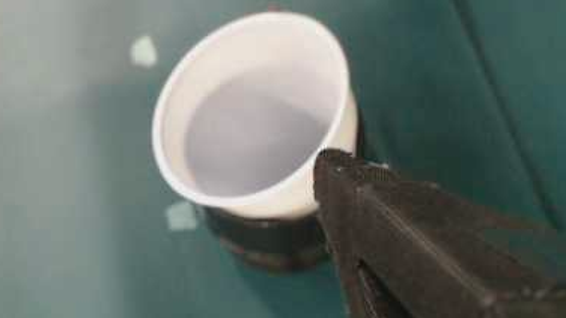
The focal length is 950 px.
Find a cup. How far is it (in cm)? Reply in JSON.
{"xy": [256, 98], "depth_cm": 39.6}
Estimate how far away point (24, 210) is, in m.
0.456
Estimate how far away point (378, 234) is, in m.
0.095
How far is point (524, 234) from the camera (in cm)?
8.4
